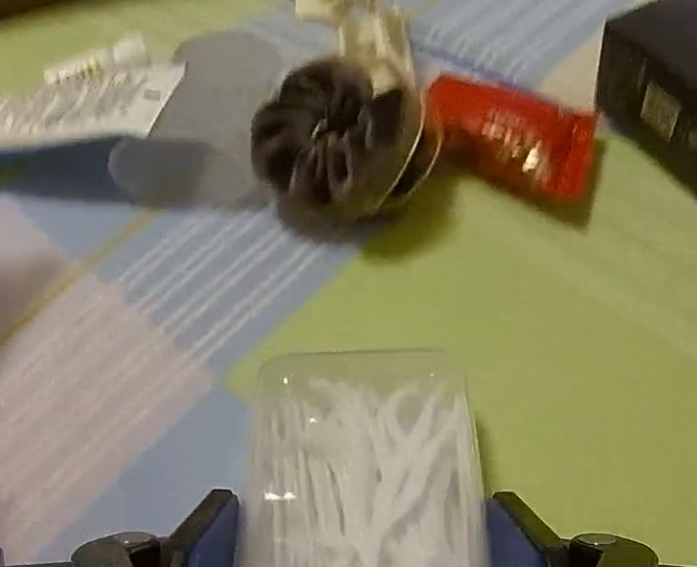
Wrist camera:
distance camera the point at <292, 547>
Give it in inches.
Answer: about 4.8 inches
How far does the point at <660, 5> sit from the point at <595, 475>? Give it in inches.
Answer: about 7.1 inches
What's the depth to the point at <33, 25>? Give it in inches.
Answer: about 14.4 inches
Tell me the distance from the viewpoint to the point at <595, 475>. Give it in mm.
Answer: about 187 millimetres
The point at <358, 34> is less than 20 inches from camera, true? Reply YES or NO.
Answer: YES
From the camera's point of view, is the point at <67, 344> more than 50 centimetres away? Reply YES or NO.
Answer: NO
